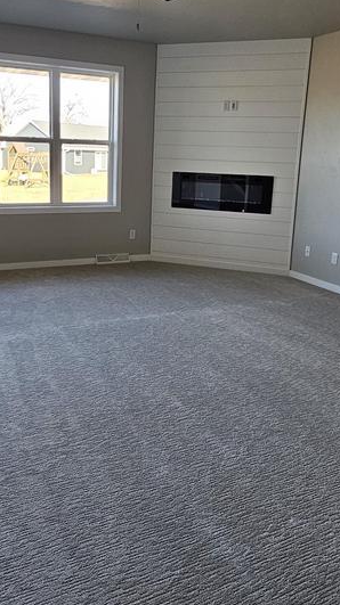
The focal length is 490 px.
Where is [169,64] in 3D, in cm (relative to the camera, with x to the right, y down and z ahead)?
(-1, -293, 566)

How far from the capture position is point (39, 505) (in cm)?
206

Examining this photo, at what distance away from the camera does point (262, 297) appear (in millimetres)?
4993

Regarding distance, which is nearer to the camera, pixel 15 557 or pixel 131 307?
pixel 15 557

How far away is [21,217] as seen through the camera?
5.48 m

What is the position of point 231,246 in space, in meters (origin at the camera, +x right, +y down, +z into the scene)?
(0.76, -0.73, 6.12)

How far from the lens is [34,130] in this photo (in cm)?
530

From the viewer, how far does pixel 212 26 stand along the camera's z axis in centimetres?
482

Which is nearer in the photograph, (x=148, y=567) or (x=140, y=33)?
(x=148, y=567)

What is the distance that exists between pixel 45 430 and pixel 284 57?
4.81m

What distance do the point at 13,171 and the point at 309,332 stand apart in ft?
11.9

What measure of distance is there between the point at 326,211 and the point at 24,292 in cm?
335

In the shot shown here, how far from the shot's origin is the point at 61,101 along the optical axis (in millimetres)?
5351

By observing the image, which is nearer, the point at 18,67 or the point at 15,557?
the point at 15,557

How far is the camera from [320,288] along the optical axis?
5.46 m

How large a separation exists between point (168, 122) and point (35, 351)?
3663 mm

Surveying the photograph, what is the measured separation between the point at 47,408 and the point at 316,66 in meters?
4.62

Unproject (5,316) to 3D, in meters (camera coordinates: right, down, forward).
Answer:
(-1.41, 0.10, 4.09)

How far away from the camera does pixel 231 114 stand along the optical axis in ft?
18.6

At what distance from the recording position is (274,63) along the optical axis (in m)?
5.36

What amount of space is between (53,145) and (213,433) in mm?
4098

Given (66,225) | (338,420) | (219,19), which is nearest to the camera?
(338,420)

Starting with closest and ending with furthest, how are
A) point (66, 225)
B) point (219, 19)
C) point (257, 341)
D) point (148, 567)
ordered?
point (148, 567) → point (257, 341) → point (219, 19) → point (66, 225)
